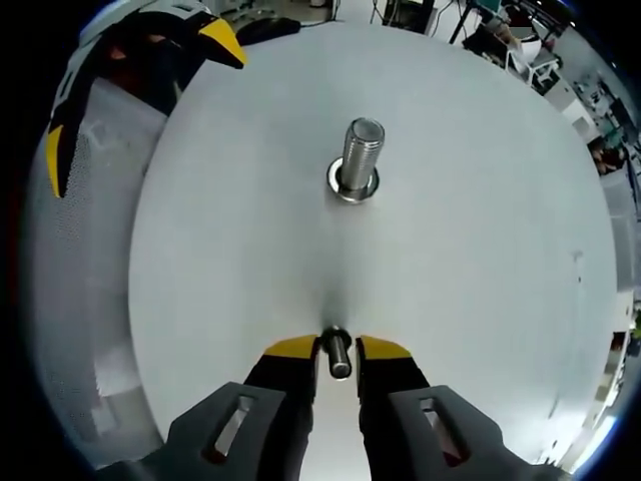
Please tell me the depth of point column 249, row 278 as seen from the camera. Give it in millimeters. 142 mm.
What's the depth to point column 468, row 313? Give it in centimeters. 13.9 cm.
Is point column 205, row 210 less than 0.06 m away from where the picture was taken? No.
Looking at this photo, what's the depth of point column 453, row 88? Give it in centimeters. 19.0 cm.
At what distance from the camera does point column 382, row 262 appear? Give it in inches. 5.7 in.
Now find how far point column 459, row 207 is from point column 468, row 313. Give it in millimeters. 88 mm.
